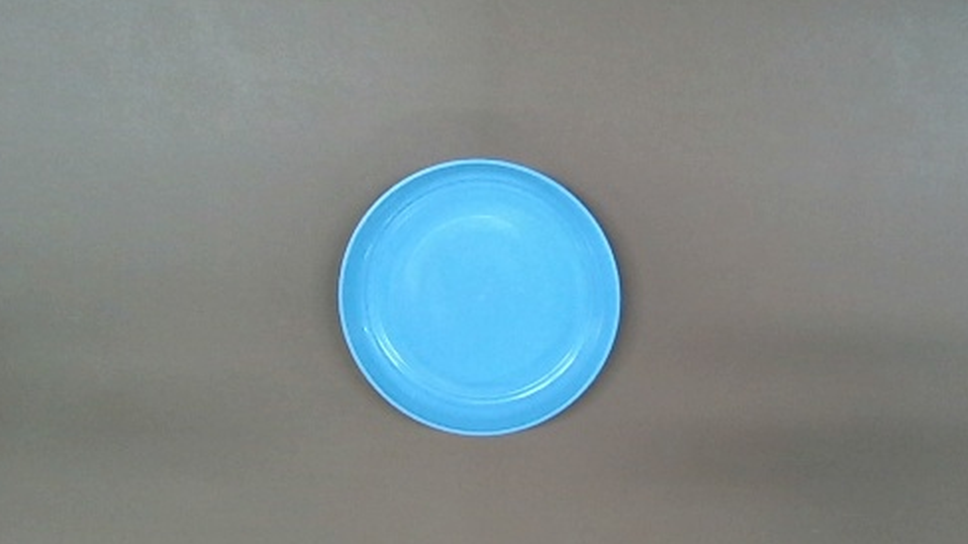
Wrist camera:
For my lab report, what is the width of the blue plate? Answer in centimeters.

19.9

